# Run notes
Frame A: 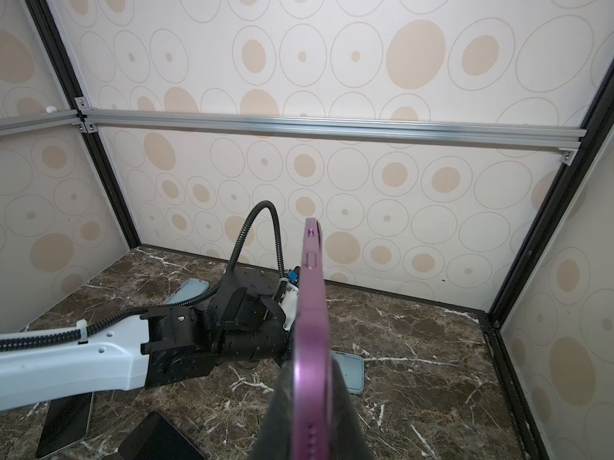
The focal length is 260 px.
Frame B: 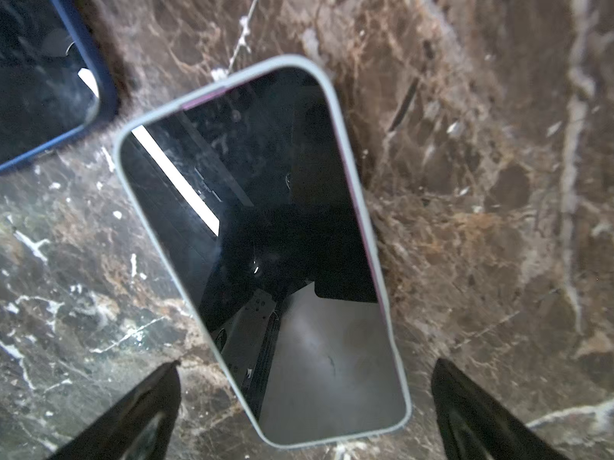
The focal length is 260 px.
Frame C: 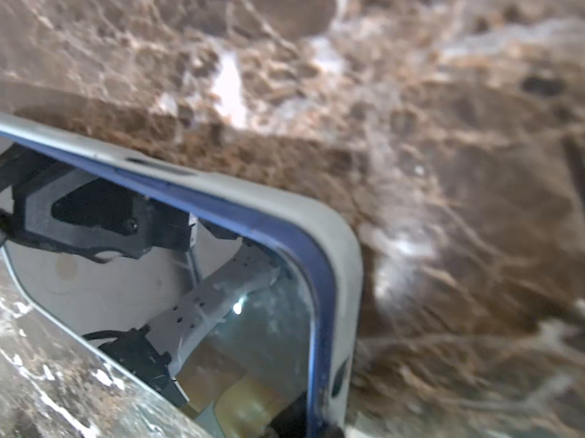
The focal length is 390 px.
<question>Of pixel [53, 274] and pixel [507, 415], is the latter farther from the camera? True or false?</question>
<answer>False</answer>
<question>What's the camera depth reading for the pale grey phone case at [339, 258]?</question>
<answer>~76 mm</answer>
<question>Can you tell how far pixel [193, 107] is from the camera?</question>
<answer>~93 mm</answer>
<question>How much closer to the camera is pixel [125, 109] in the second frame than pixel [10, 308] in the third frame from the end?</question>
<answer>588 mm</answer>
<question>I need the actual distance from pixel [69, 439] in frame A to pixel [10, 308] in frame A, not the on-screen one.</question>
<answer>~441 mm</answer>
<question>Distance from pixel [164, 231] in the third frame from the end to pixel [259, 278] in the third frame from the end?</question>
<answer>~716 mm</answer>
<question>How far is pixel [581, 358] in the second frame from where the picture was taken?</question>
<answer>~118 mm</answer>
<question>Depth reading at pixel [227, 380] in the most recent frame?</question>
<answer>~108 mm</answer>
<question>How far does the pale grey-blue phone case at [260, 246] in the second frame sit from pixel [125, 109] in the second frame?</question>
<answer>~64 mm</answer>
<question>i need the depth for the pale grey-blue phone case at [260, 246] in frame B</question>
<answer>~98 mm</answer>
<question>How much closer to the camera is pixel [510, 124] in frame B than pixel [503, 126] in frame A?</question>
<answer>386 mm</answer>
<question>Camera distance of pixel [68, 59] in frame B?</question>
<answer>~76 mm</answer>
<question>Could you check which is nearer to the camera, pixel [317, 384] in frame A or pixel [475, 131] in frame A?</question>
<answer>Pixel [317, 384] in frame A</answer>
